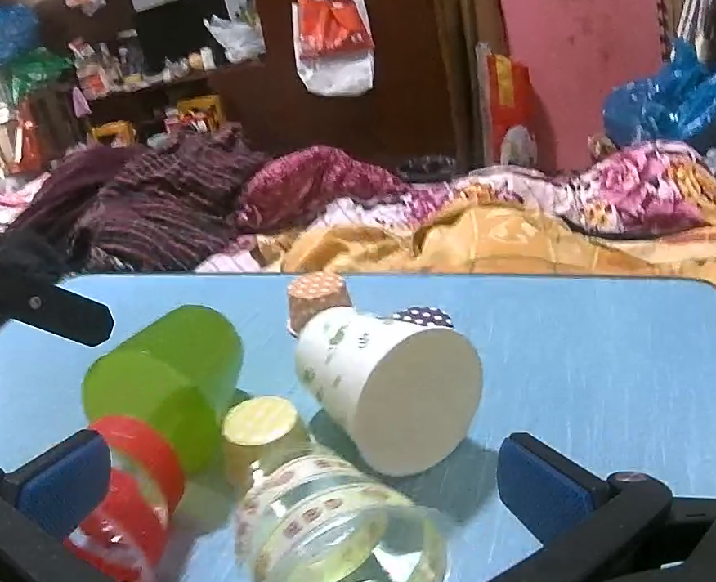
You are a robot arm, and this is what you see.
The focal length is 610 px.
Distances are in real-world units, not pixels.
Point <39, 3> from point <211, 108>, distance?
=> The distance is about 134.7 cm.
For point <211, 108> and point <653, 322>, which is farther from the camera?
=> Point <211, 108> sits farther back.
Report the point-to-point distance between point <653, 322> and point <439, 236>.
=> They're about 71.3 cm apart.
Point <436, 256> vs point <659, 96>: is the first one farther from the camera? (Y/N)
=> N
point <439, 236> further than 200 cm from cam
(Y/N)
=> N
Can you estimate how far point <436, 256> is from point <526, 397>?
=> I'd say 64.8 cm.
